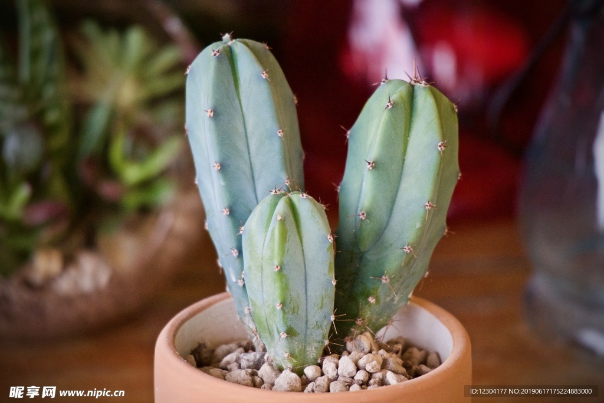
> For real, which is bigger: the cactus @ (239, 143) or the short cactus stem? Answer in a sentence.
The cactus is physically larger.
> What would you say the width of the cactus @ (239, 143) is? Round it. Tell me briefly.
Looks like 0.03 meters.
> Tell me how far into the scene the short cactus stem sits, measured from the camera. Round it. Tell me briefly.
Approximately 0.25 meters.
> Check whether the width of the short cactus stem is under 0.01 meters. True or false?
False
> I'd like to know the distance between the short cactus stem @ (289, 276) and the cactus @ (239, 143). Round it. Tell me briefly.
approx 0.04 meters
